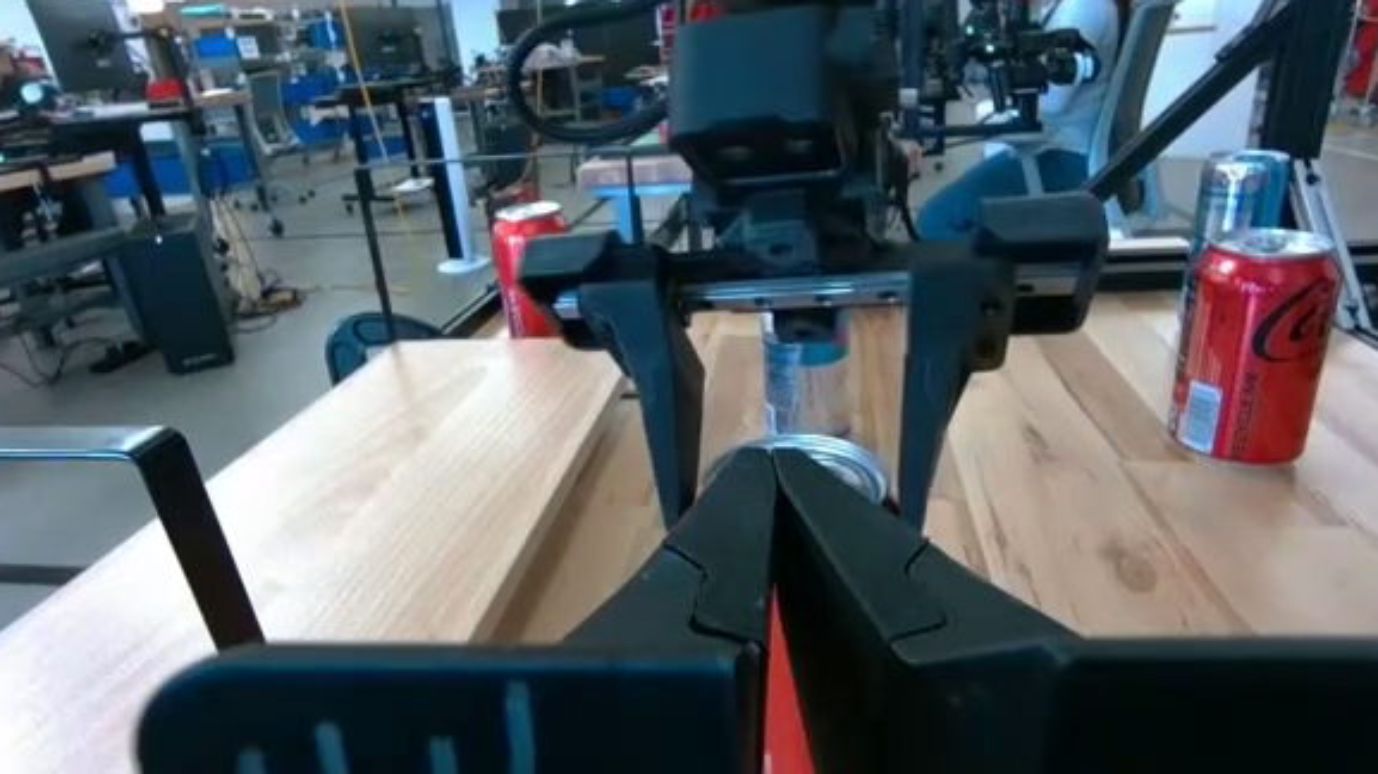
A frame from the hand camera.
Moving sideways at a steady speed, the red can located at [1257, 321] would exit the picture quickest by heading which way, right or left?

Right

In a per-half count of items, which half's total, right or left, does the red can located at [1257, 321] not add to?

Left

